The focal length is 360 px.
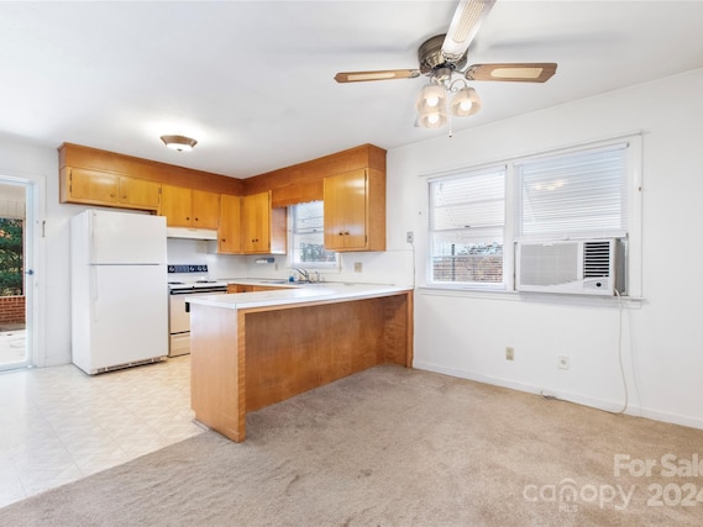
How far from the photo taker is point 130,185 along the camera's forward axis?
4057 millimetres

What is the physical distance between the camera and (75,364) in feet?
12.5

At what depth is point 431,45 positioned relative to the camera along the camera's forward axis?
6.52ft

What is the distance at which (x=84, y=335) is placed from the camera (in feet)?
11.7

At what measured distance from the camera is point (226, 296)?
94.3 inches

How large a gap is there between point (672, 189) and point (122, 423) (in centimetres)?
403

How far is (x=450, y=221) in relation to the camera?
355 centimetres

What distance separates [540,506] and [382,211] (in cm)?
286

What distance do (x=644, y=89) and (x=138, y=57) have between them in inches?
132

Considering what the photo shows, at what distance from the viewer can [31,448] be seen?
2075 mm

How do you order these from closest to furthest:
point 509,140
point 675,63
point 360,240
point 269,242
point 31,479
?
point 31,479, point 675,63, point 509,140, point 360,240, point 269,242

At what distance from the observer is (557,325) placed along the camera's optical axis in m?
2.88

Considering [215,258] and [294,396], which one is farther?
[215,258]

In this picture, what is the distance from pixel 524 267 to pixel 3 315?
633cm

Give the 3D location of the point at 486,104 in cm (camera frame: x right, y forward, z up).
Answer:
(105, 283, 125)

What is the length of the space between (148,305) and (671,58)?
4793 millimetres

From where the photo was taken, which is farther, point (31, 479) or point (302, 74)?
point (302, 74)

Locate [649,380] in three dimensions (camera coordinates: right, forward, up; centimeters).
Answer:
(205, 251, -81)

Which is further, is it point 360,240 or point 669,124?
point 360,240

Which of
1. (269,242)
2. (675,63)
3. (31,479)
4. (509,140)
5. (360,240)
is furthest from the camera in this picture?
(269,242)

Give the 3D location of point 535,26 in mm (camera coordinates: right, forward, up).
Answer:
(973, 1916, 1257)

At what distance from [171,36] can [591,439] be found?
11.1 feet

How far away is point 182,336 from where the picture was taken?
424cm
